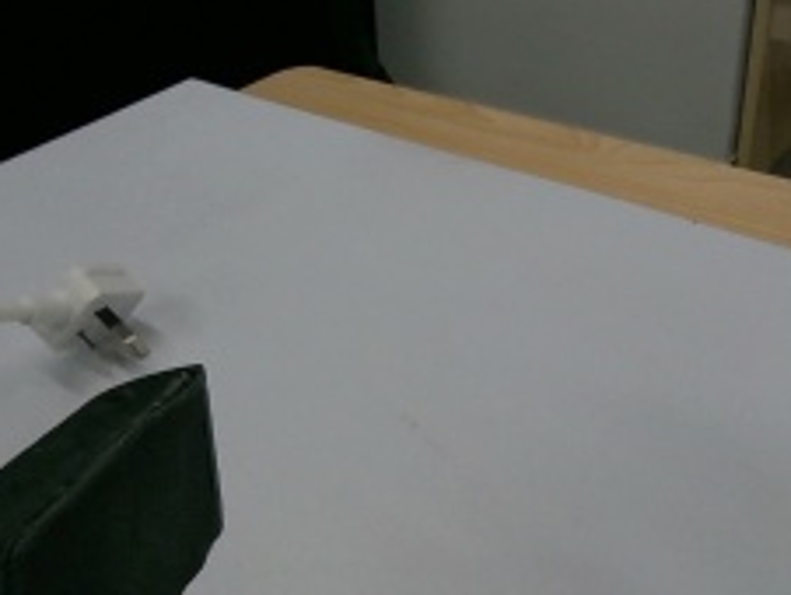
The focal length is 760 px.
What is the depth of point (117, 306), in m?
0.309
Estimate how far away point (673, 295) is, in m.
0.322
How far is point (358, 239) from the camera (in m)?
0.376
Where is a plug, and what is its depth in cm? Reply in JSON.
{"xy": [85, 306], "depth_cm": 29.2}
